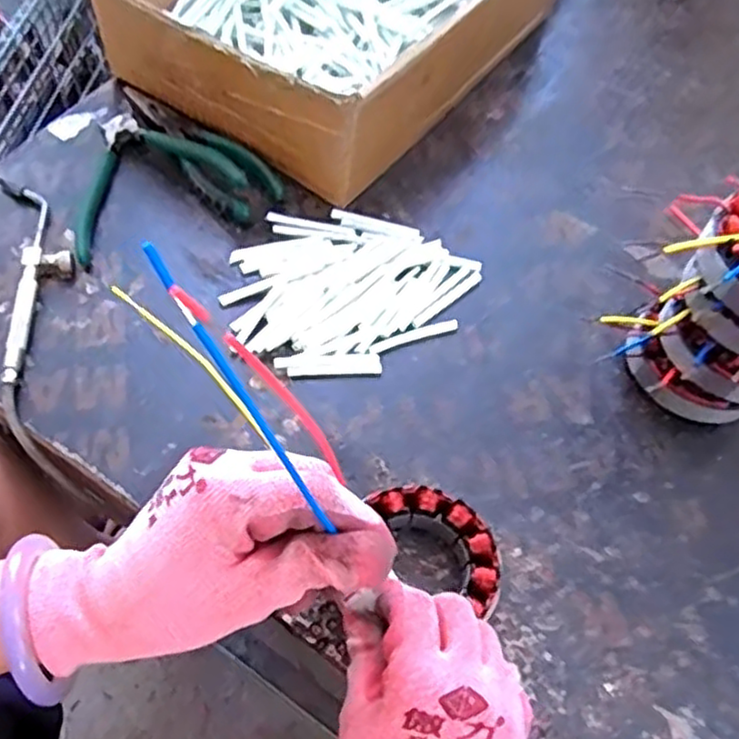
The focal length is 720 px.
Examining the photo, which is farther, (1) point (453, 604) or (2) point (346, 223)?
(2) point (346, 223)

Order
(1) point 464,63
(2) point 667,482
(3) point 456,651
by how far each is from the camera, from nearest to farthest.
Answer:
(3) point 456,651, (2) point 667,482, (1) point 464,63

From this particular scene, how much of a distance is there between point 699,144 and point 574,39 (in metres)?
0.149

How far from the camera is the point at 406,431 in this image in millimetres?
445

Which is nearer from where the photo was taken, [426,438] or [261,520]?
[261,520]

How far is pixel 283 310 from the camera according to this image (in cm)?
47.5

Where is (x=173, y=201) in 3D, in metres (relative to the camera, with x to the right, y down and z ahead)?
(-0.144, -0.119, 0.528)

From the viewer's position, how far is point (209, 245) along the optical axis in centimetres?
50.8

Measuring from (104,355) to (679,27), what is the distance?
57.5 cm

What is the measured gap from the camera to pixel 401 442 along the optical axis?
441mm

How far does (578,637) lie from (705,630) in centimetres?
7.0

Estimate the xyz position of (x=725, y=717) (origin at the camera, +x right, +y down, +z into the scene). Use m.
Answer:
(0.181, 0.180, 0.369)

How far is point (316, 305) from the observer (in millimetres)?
477

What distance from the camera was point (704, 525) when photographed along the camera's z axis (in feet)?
1.413

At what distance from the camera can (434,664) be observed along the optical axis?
0.275 meters

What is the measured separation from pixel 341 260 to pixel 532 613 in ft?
0.841

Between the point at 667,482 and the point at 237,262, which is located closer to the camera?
the point at 667,482

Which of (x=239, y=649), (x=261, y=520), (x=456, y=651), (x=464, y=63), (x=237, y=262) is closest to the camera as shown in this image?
(x=261, y=520)

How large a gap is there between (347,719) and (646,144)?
1.644ft

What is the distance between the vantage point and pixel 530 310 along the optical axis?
504mm

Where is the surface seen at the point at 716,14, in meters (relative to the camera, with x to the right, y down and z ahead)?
(0.303, -0.308, 0.708)

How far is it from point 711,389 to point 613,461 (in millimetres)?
66

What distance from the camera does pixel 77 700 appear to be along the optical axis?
823 millimetres
